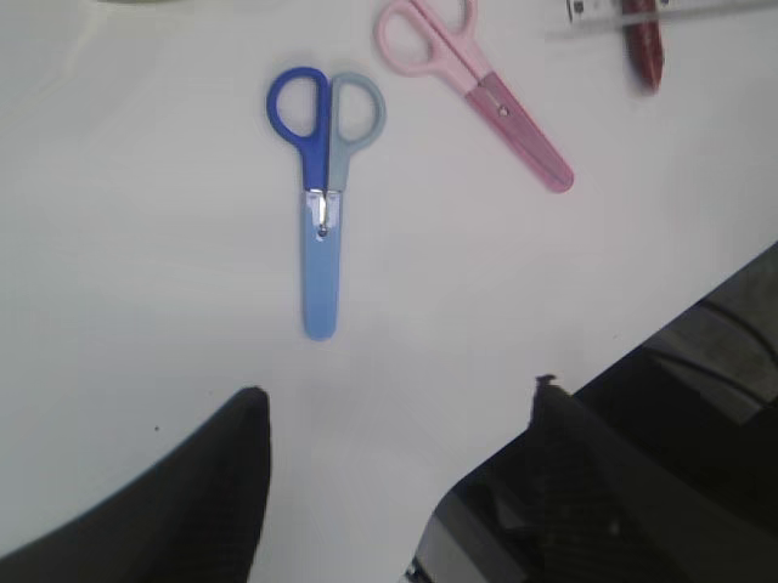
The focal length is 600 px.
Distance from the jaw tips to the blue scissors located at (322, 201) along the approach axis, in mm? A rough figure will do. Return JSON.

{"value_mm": 162}

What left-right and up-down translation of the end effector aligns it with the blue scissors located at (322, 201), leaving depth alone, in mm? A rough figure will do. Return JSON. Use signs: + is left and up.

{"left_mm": 33, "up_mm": 6}

